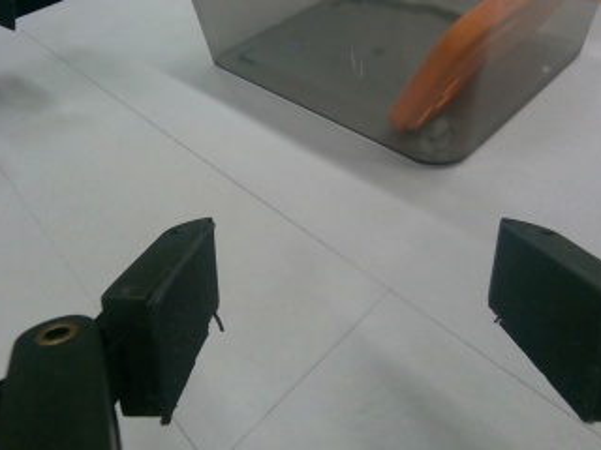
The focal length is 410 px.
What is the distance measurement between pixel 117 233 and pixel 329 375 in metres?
0.139

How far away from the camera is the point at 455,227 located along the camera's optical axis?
18.4 centimetres

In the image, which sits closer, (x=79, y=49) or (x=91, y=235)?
(x=91, y=235)

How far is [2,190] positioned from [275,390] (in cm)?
22.5

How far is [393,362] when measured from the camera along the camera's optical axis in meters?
0.149

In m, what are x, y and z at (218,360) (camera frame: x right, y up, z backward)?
(-0.032, -0.054, -0.163)

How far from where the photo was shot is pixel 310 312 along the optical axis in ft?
0.555

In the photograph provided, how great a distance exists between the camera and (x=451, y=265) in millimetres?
171

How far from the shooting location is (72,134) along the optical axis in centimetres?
29.4

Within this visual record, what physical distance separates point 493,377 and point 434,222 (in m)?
0.074

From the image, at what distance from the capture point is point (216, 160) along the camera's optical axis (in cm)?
24.7

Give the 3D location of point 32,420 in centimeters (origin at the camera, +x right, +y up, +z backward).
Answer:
(-3.2, -2.4, -5.0)

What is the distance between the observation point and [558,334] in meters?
0.075

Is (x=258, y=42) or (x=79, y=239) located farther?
(x=258, y=42)

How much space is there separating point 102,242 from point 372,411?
0.161m

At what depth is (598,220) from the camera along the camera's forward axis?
0.174 metres
